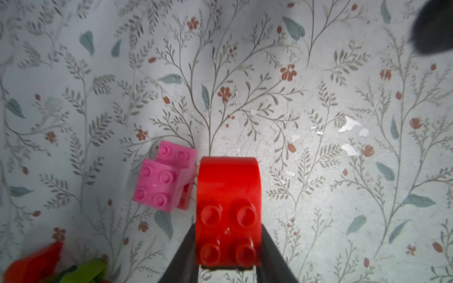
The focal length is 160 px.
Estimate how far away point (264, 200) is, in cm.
17.2
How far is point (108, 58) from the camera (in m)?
0.20
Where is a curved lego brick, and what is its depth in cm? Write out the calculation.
Position in the image: (228, 189)
Edges: (196, 212), (260, 213)
Span in pixels = √((260 - 196)² + (213 - 212)²) = 64 px
True span ≈ 3.1 cm
Distance = focal length × true span / span in pixels = 160 × 3.1 / 64 = 7.8 cm
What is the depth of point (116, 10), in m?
0.20
